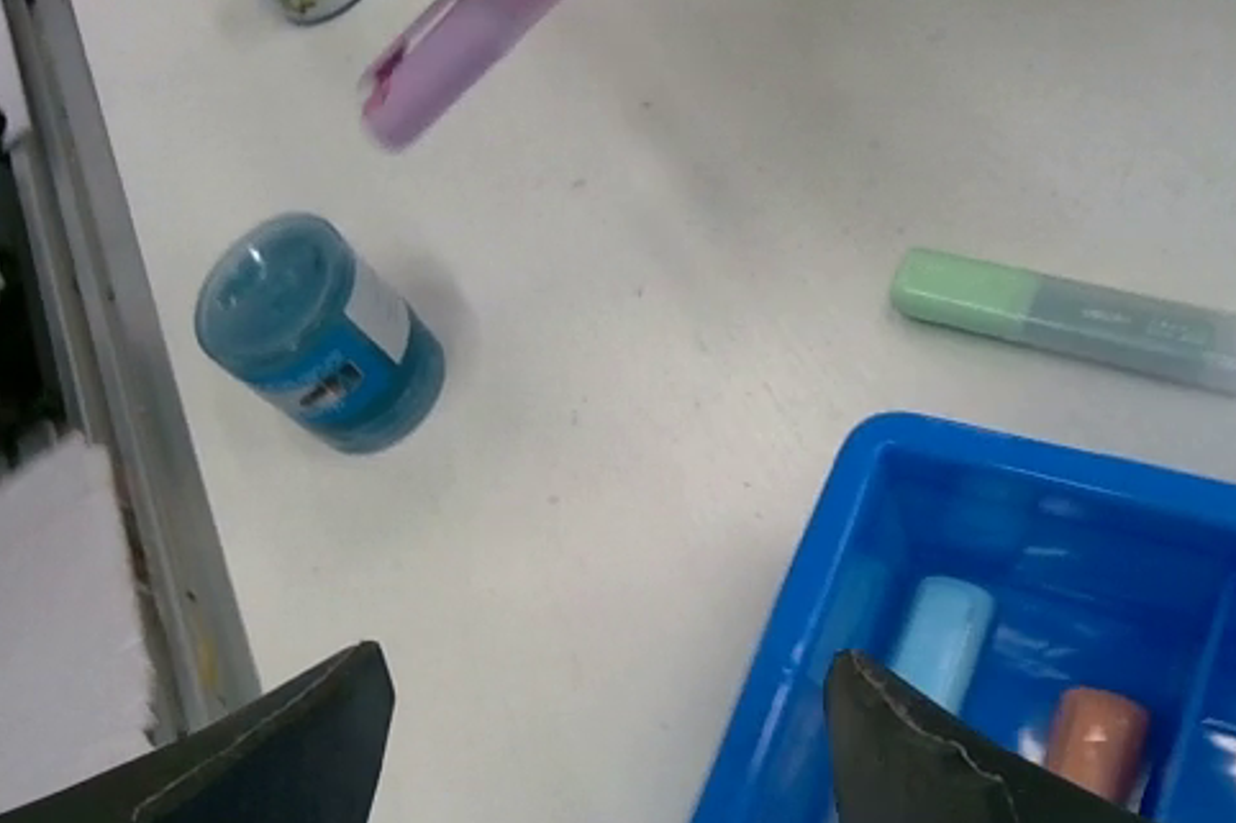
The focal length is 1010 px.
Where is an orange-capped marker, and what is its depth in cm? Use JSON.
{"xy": [1093, 742], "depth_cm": 25.9}
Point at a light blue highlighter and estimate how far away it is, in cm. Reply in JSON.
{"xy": [942, 631], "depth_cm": 28.4}
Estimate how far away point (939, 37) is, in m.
0.385
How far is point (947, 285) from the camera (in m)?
0.331
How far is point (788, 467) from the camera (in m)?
0.342
